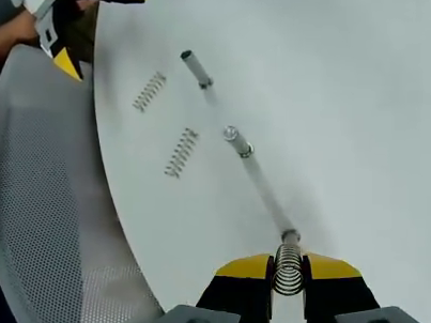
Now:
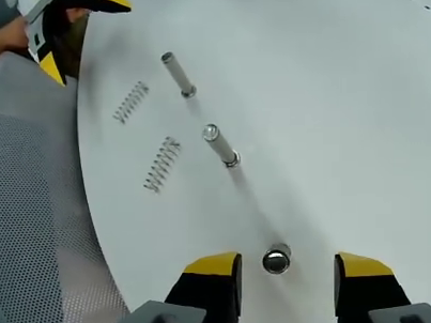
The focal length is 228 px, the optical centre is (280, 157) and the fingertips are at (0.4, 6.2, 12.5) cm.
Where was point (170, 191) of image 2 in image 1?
[189, 178]
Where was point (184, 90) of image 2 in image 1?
[201, 82]
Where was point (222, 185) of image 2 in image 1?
[237, 174]
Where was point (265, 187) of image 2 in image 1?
[277, 178]
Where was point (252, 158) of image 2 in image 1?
[266, 150]
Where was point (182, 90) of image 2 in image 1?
[199, 82]
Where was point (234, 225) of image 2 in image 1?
[247, 212]
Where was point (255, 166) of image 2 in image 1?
[268, 157]
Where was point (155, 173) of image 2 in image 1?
[176, 161]
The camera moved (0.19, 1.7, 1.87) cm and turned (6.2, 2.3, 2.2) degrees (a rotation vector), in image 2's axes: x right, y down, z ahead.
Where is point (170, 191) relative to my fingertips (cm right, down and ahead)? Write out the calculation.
Same point in image 1: (189, 178)
Lens distortion: too large to triangulate
Depth by eye ≈ 18.9 cm
Right of the camera ≈ -10.1 cm
Down from the camera ≈ 3.2 cm
From the fingertips = (right, down, depth) − fingertips = (-10.1, 3.2, 18.9) − (0.4, 6.2, 12.5) = (-10.5, -3.0, 6.4) cm
If I closed now, would that point be between the fingertips? no
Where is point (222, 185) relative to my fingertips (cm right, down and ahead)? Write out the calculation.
Same point in image 1: (237, 174)
Lens distortion: small
Corrected for the turn = (237, 174) rotated by (-6.2, -2.3, -2.2) degrees = (228, 201)
Shift in y = 201 − 185 = 16 px
Pixels from centre = 201 − 157 = 44 px
Depth = (focal length × move down − pixels from centre × move ahead) / shift = (228 × 1.7 − 44 × 1.87) / 16 = (387.6 − 82.28) / 16 = 305.32 / 16 = 19.1 cm
Right of the camera ≈ -4.9 cm
Down from the camera ≈ 2.5 cm
From the fingertips = (right, down, depth) − fingertips = (-4.9, 2.5, 19.1) − (0.4, 6.2, 12.5) = (-5.3, -3.7, 6.6) cm
If I closed now, would that point be between the fingertips? no
